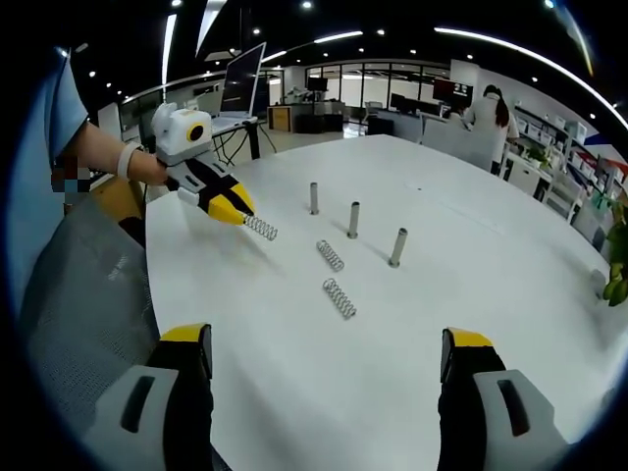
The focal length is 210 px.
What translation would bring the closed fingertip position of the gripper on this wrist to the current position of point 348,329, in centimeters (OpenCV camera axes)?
(2.4, 3.1, 7.7)

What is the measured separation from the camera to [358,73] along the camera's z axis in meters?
4.51

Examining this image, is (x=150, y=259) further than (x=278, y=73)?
No

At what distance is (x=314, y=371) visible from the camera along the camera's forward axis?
167mm

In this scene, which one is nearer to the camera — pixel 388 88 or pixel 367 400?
pixel 367 400

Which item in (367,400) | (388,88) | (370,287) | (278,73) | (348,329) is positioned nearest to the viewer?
(367,400)

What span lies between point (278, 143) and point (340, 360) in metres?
4.13

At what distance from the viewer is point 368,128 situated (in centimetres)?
405.4

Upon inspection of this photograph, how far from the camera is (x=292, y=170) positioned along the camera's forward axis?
547mm

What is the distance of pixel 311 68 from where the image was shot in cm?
481.1

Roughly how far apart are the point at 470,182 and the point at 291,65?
271.72 inches

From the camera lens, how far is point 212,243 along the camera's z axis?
0.31m

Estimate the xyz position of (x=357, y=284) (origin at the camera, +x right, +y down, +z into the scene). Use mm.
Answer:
(44, 54, 251)

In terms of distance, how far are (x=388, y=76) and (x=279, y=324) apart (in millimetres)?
6442

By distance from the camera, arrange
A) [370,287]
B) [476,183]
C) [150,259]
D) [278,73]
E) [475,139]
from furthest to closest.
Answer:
[278,73]
[475,139]
[476,183]
[150,259]
[370,287]

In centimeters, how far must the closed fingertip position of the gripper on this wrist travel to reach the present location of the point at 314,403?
8.4

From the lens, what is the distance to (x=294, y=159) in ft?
2.05

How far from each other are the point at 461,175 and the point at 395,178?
0.33 metres

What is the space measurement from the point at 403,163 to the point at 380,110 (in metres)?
4.49

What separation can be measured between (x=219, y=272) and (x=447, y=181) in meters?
0.65

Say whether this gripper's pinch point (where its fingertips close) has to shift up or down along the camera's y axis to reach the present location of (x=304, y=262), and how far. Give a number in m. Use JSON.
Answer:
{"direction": "up", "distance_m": 0.032}

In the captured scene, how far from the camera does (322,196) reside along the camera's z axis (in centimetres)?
42.4

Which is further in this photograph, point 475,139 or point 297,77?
point 297,77

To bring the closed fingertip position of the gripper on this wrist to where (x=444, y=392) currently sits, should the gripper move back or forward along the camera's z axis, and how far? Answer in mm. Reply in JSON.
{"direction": "back", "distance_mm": 63}

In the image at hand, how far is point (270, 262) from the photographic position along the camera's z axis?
278 millimetres

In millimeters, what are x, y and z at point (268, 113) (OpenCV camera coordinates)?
(-1385, -3264, 4526)

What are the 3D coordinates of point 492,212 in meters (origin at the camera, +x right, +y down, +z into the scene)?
(0.446, -0.073, 0.410)
